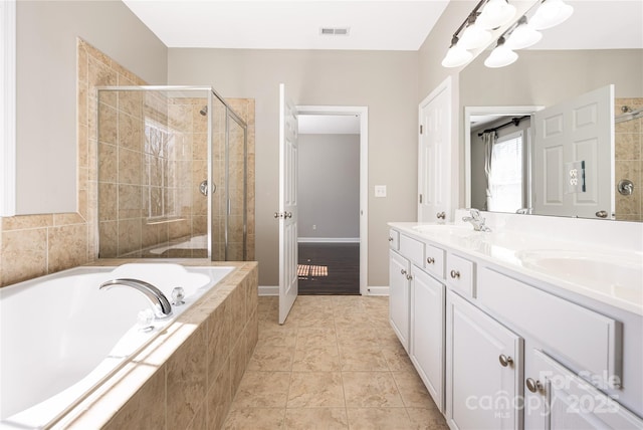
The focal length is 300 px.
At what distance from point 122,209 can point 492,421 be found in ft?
8.16

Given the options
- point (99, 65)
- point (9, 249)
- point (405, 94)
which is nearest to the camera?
point (9, 249)

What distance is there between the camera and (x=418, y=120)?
10.1 feet

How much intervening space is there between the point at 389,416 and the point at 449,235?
3.02 ft

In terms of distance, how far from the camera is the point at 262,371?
1.75 metres

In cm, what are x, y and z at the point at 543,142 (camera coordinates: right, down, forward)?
(101, -33, 134)

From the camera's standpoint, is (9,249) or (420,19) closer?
(9,249)

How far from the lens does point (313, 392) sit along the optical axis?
1.56 meters

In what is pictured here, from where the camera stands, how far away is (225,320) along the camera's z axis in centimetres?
135

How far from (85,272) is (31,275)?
0.23 meters

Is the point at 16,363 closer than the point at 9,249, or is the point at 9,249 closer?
the point at 16,363

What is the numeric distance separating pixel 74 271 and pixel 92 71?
4.48 ft

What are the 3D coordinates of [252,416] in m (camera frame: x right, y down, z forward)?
(-0.32, 0.95, 1.39)

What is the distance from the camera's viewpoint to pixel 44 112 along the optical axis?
5.48 ft

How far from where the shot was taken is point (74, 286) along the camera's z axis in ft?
5.15

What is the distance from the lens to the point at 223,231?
2.49 metres

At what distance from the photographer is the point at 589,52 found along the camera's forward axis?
3.78ft

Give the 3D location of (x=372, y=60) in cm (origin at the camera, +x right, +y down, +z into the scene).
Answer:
(54, -163, 312)

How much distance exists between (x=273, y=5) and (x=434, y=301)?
99.7 inches

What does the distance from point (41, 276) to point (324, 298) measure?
218 centimetres

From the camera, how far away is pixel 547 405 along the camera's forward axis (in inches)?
28.0

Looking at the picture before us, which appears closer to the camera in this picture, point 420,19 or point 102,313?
point 102,313

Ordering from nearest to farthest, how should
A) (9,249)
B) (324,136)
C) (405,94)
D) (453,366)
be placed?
(453,366), (9,249), (405,94), (324,136)
